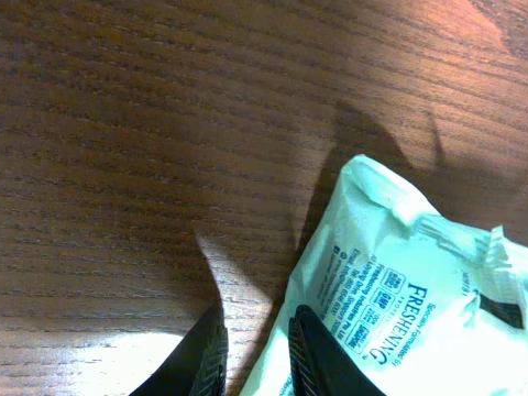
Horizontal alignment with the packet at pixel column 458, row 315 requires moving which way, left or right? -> right
